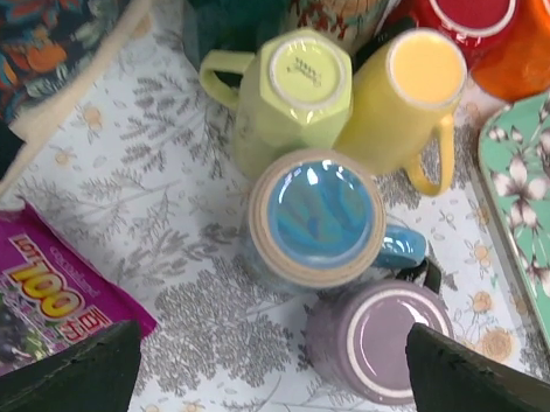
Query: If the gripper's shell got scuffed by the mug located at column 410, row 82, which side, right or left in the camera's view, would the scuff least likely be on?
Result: Left
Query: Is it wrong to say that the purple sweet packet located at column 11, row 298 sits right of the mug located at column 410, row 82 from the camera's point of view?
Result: Yes
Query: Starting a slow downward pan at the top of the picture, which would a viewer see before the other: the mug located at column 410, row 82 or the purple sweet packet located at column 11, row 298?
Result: The mug
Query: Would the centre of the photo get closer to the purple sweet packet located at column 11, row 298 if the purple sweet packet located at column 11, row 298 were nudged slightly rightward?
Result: Yes
